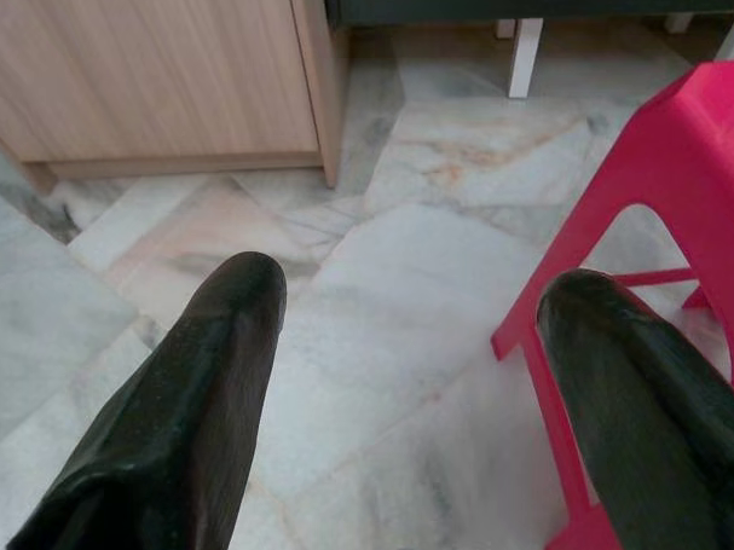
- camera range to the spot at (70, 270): 34 in
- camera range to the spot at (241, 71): 28 in
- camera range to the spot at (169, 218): 35 in
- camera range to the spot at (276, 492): 24 in
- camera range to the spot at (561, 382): 4 in
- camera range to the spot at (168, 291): 32 in
